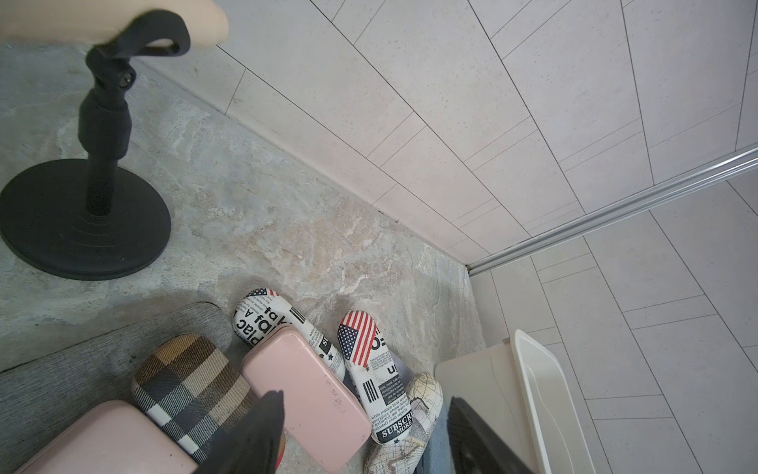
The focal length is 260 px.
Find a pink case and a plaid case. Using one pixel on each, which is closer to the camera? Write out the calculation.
Pink case: at (327, 422), depth ≈ 29.2 cm
Plaid case: at (190, 390), depth ≈ 20.7 cm
Comparison: 20.7 < 29.2
Answer: plaid case
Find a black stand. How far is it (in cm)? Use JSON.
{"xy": [85, 219], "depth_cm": 23.3}
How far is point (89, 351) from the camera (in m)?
0.194
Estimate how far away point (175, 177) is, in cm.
31.6
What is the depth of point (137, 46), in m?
0.120
